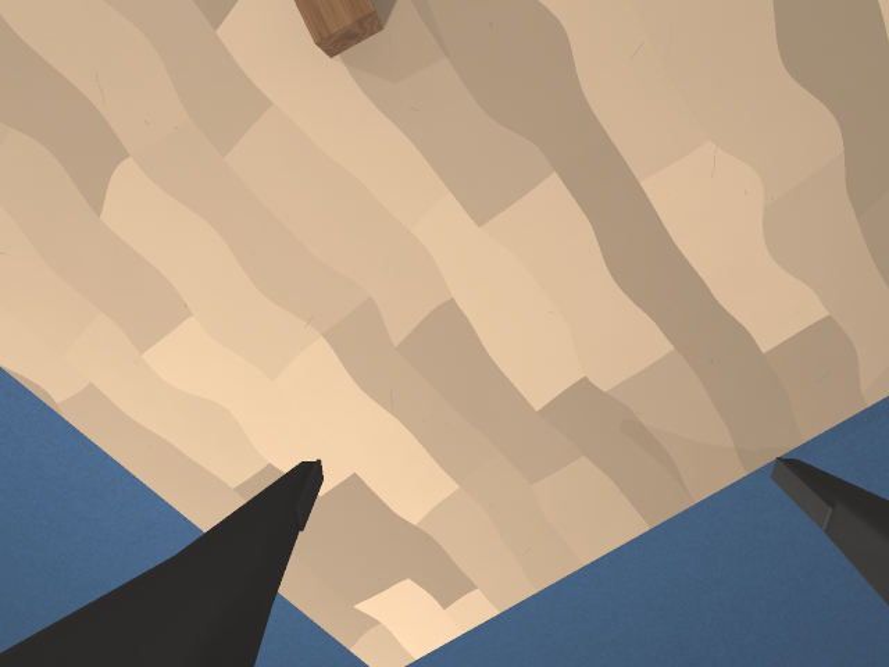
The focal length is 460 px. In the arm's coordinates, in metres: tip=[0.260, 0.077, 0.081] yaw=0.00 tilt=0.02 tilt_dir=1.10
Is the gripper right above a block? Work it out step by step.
Block: pixel (339, 22)
Spot straight below the gripper: (499, 324)
Error right in the picture ≈ -0.055 m
Error up in the picture ≈ 0.110 m
Picture right, in the arm's axes = (cos(yaw), sin(yaw)) = (cos(0.00), sin(0.00)) = (1.000, 0.000)
Picture up, in the arm's axes = (-sin(yaw), cos(yaw)) = (0.000, 1.000)
Move = error right · picture right + error up · picture up = -0.055 · (1.000, 0.000) + 0.110 · (0.000, 1.000) = (-0.055, 0.110) m
New position = tip + move = (0.260, 0.077) + (-0.055, 0.110) = (0.205, 0.187) m
Distance to move = √((-0.055)² + 0.110²) = 0.123 m
Lined up (within 0.02 m)? 0.123 ≥ 0.02, so no
